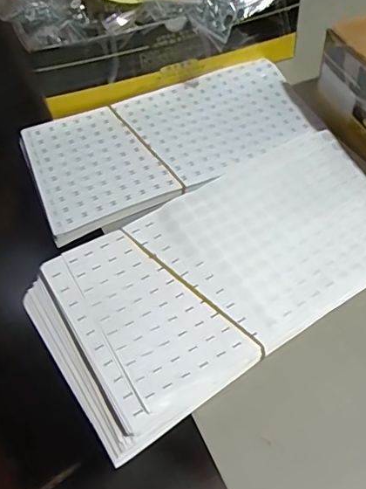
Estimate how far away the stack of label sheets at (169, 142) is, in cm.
41.7
